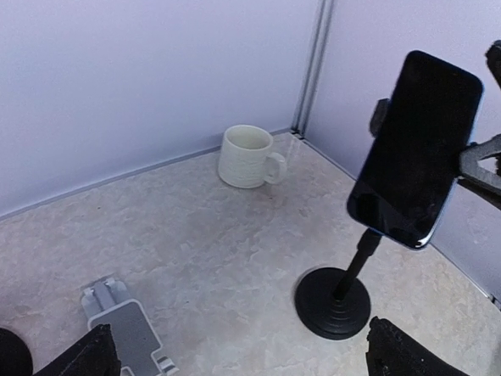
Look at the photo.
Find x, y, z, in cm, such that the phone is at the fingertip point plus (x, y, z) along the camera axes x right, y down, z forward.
(12.0, -6.0, 10.0)

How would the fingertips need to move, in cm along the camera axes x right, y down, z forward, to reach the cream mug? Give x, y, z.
(1.9, -10.3, 43.0)

